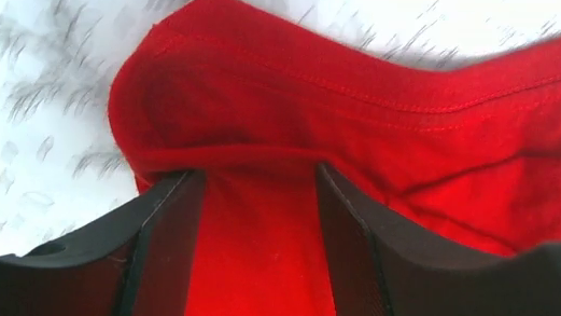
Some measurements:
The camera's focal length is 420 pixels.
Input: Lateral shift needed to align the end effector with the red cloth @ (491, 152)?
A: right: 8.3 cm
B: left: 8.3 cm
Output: A
